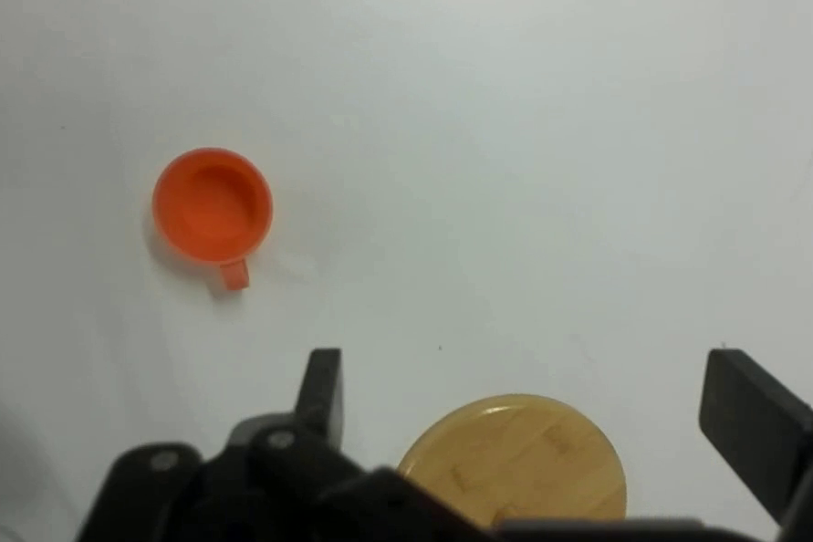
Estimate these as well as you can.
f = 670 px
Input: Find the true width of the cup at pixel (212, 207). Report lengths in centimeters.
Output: 6.2 centimeters
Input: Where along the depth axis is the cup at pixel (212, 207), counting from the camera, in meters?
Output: 0.365 meters
